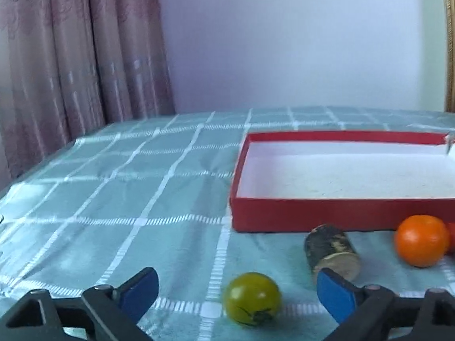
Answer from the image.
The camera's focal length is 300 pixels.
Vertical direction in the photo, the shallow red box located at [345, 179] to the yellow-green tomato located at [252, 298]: down.
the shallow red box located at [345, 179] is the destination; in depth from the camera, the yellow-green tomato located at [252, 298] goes farther
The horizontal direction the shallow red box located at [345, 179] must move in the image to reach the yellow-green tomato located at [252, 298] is left.
